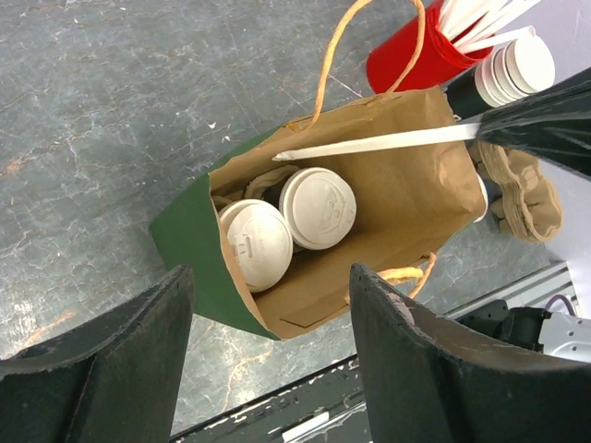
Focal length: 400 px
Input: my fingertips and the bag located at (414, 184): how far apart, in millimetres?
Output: approx. 263 mm
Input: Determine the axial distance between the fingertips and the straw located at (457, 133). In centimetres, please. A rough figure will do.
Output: approx. 13 cm
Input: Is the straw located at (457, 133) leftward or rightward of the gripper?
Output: right
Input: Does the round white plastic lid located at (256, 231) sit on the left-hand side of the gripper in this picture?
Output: yes
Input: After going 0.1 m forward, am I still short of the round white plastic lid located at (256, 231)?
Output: yes
